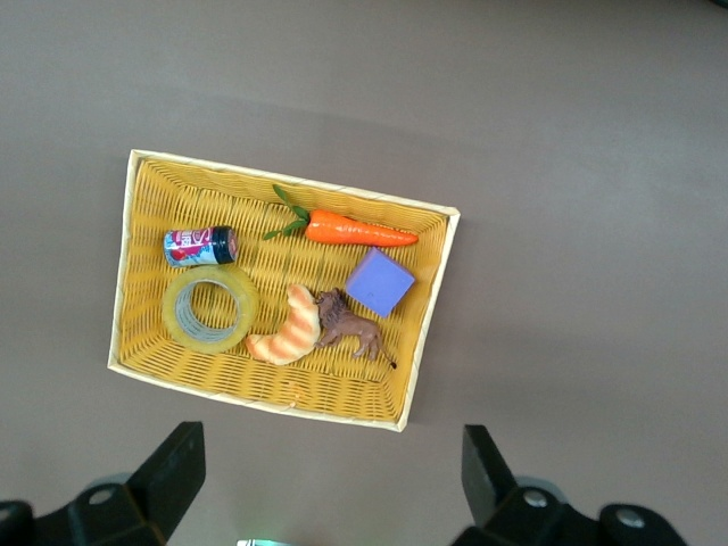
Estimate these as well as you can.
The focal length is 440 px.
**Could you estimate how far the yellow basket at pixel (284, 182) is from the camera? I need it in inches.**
20.2

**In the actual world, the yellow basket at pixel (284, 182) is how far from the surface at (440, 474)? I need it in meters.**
0.471

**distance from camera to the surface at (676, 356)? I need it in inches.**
24.3

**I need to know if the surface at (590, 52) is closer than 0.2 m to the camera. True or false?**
False

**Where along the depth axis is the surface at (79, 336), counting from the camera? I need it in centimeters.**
60.9

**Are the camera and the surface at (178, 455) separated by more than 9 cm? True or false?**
True

